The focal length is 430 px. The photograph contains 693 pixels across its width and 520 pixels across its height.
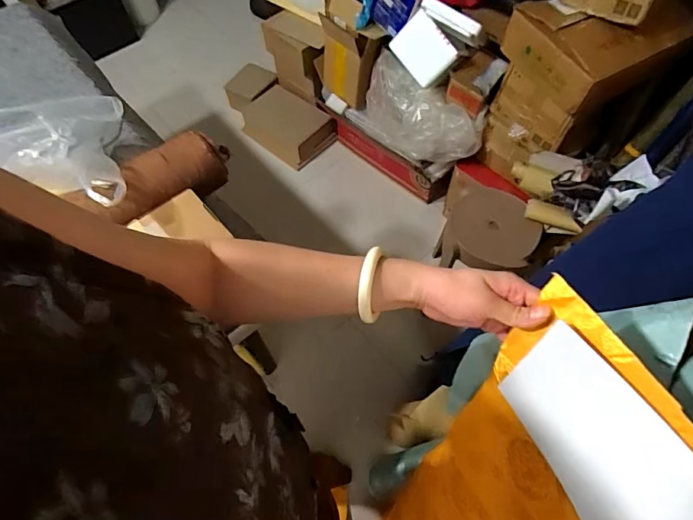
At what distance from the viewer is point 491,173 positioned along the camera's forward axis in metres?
1.542

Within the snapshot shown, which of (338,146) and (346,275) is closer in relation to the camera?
(346,275)

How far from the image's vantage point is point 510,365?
452 millimetres

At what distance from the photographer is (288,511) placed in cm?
31.1

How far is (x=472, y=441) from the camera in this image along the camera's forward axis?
22.24 inches

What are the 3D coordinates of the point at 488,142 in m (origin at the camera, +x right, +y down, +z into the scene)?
(0.468, -0.389, 1.419)

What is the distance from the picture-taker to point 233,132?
6.853 feet

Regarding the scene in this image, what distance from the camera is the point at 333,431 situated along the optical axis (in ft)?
4.850

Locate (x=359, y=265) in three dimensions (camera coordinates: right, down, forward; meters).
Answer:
(0.014, 0.005, 0.430)

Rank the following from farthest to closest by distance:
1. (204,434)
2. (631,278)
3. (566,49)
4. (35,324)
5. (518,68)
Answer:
(518,68), (566,49), (631,278), (204,434), (35,324)

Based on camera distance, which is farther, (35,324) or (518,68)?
(518,68)

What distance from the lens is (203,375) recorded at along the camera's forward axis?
0.259 metres

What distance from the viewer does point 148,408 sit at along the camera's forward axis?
0.219 m

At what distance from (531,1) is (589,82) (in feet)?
0.885

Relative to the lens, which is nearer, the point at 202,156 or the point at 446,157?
the point at 202,156

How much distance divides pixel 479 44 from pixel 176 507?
147.8 cm

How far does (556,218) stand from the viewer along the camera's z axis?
1.196 m

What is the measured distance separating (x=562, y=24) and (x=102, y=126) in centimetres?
109.9

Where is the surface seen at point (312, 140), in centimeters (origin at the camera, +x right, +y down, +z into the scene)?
(-15.6, -55.5, 201.7)

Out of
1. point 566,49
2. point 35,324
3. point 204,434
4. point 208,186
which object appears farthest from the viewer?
point 566,49

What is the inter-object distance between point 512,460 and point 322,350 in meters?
1.170

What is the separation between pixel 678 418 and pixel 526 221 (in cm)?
101.7

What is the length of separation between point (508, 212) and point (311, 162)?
1.035 m
